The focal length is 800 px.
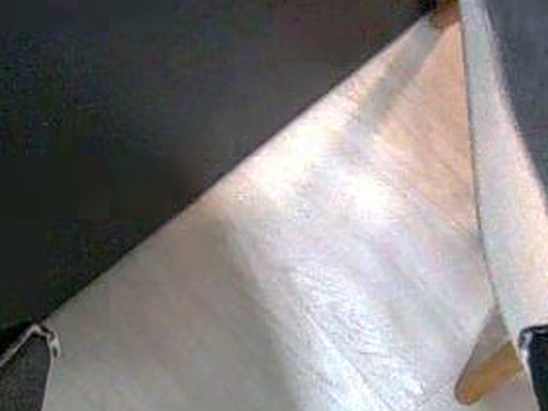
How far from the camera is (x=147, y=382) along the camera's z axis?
0.747 m

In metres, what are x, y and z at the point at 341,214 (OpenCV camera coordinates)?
(0.062, 0.009, 0.750)

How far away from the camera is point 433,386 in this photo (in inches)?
27.36

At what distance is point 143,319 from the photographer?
0.764 m

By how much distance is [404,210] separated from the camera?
744mm

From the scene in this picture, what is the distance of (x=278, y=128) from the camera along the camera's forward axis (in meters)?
0.760

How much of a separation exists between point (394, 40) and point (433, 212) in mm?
172

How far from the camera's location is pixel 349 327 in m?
0.719

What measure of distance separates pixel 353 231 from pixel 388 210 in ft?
0.125

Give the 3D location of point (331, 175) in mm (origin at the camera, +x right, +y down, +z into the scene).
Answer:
(54, -28, 765)

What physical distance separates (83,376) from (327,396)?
241 millimetres

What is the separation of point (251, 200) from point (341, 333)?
0.521 ft

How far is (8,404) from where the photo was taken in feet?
0.302

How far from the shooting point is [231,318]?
0.747 meters

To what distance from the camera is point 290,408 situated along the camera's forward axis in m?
0.713

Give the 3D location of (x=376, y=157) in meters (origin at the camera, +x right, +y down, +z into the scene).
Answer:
(0.096, -0.044, 0.763)

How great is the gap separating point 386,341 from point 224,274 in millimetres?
167

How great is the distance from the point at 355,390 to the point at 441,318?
10.1cm
